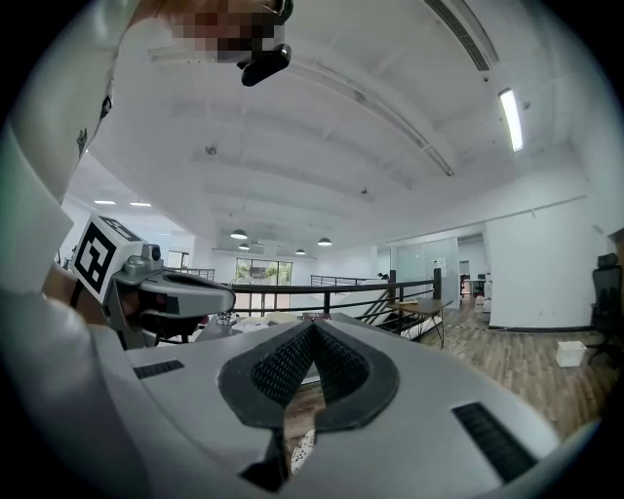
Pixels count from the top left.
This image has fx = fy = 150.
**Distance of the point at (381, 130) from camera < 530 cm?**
Yes

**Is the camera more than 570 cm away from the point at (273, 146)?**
No

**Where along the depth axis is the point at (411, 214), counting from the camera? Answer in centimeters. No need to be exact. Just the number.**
375

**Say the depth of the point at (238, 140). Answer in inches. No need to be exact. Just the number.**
99

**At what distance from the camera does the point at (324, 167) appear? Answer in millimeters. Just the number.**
3413

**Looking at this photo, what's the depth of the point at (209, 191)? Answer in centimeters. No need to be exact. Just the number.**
403

